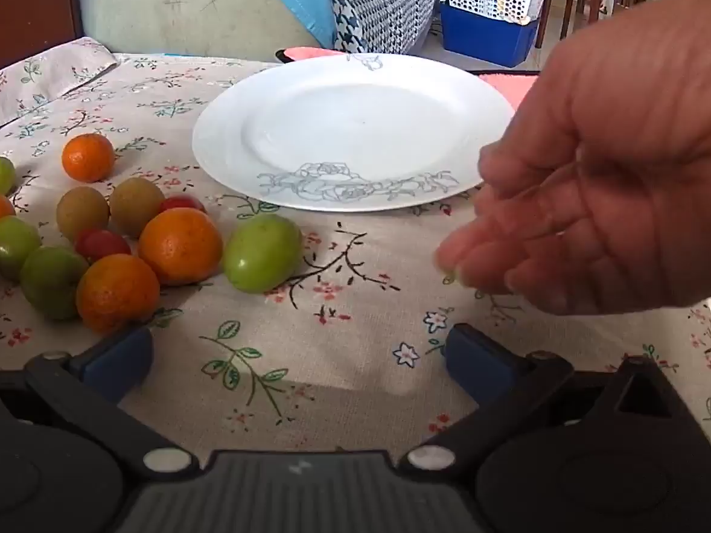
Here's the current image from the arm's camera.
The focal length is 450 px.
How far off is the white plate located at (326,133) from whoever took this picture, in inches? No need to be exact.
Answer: 11 inches, roughly.
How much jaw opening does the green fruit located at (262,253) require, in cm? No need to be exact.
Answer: Around 3 centimeters, I'd say.
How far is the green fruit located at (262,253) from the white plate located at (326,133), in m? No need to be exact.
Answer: Somewhere around 0.14 meters.
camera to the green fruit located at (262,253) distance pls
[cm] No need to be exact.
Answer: 16 centimeters from the camera.
